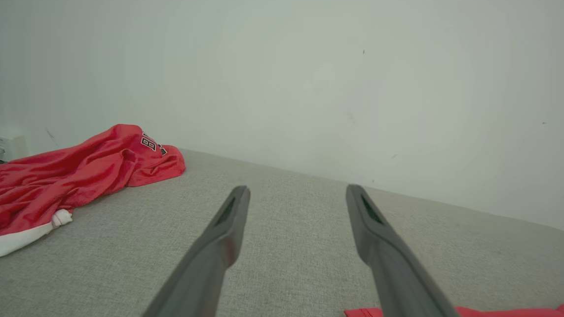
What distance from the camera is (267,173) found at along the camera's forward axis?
0.42 m

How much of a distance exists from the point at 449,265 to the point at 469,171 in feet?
1.87

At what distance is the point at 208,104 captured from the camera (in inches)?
26.36

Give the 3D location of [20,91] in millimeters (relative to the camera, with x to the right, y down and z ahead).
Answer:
(-739, -188, 676)

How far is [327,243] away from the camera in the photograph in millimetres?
279

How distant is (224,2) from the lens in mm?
567

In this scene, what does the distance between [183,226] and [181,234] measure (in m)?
0.01

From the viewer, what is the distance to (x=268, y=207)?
0.33 meters

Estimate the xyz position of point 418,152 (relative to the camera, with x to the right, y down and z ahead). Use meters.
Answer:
(0.396, -0.017, 0.698)

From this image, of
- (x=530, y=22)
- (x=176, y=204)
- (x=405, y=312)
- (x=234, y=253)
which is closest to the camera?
(x=405, y=312)

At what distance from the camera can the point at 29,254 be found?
0.685 ft

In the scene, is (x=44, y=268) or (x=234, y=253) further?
(x=44, y=268)

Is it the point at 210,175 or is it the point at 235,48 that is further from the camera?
the point at 235,48

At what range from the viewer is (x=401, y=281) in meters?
0.06

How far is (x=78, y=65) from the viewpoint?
2.094 ft

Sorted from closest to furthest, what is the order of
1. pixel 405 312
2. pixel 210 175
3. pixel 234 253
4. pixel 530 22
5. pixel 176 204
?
pixel 405 312
pixel 234 253
pixel 176 204
pixel 210 175
pixel 530 22

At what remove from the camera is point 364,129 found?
0.68 meters

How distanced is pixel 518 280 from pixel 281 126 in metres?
0.56

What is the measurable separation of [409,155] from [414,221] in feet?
1.29

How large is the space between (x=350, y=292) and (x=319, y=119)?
503 millimetres

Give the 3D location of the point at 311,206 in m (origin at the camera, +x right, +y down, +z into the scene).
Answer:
(0.041, 0.067, 0.345)

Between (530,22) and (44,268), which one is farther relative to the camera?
(530,22)

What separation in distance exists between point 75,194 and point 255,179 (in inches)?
8.70
